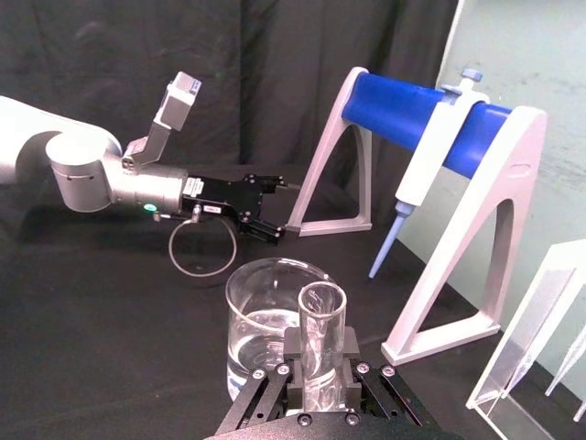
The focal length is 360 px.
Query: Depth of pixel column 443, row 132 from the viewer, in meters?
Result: 0.35 meters
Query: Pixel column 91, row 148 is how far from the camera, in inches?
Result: 16 inches
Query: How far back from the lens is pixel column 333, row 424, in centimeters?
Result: 9 centimeters
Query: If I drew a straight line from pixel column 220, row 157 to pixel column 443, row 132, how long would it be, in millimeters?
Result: 645 millimeters
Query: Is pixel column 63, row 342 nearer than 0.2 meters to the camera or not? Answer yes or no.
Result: no
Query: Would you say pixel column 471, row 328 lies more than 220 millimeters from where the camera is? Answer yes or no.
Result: yes
